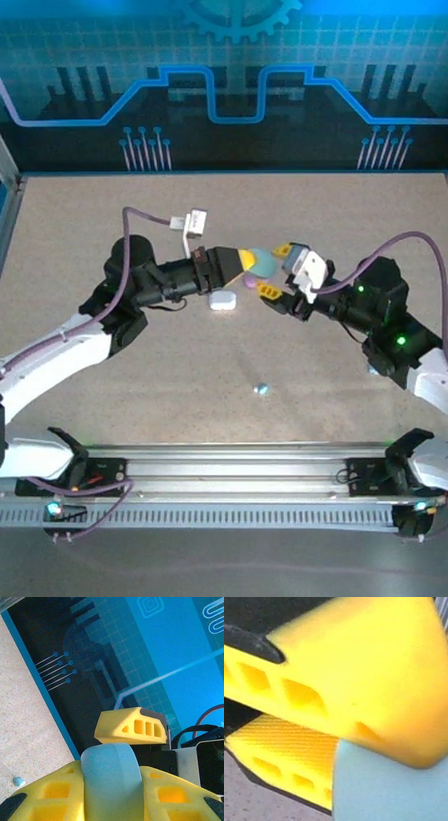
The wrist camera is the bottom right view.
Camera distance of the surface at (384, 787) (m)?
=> 0.082 m.
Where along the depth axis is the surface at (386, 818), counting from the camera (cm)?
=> 8.0 cm.
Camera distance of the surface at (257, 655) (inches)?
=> 3.2 in.
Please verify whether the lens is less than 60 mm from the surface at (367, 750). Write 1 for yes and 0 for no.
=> 0
